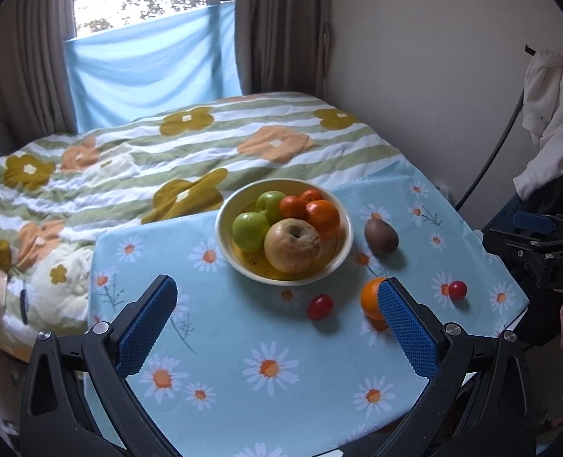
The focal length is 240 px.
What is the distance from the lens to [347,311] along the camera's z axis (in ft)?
0.97

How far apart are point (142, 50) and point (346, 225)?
4.900ft

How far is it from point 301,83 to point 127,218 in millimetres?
1337

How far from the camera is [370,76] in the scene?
0.98m

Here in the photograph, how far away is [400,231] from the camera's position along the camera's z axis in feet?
1.26

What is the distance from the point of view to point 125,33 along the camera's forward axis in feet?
2.58

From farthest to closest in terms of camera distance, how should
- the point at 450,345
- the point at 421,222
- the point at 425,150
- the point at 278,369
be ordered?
1. the point at 425,150
2. the point at 421,222
3. the point at 278,369
4. the point at 450,345

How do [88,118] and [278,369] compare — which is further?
[88,118]

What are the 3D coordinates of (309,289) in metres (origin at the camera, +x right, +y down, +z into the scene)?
(0.038, 0.083, 0.317)

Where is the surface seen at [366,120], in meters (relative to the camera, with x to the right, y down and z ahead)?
(0.470, -0.586, 1.154)

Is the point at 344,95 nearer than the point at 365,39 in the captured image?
No

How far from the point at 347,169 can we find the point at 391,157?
196mm

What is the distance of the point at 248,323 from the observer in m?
0.28

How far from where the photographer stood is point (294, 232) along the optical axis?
0.977ft

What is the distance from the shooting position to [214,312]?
288mm

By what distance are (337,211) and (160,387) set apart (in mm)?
342

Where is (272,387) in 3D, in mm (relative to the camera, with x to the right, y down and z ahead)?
(-9, 185, 231)

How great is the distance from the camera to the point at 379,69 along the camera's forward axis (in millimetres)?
909

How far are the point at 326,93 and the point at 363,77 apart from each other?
15.07 inches

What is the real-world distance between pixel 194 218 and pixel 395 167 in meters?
0.46

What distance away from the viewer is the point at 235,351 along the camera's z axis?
258mm

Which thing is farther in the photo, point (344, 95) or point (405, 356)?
point (344, 95)

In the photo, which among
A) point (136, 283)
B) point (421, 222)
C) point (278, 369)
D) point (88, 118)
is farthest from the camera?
point (88, 118)
